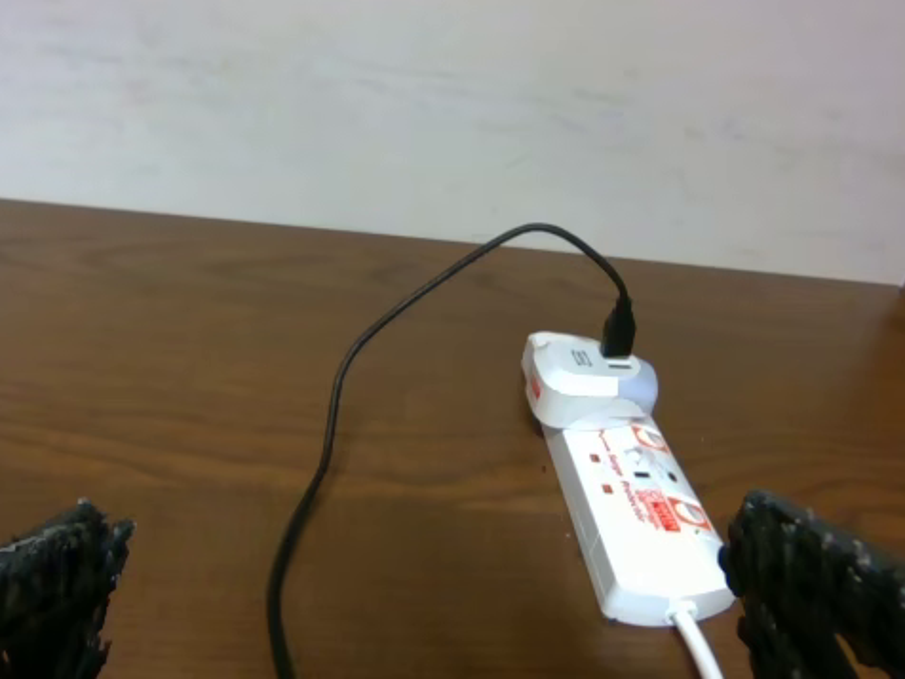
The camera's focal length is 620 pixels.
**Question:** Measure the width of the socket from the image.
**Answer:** About 6.3 cm

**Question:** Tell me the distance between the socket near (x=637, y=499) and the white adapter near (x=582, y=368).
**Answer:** About 7.5 cm

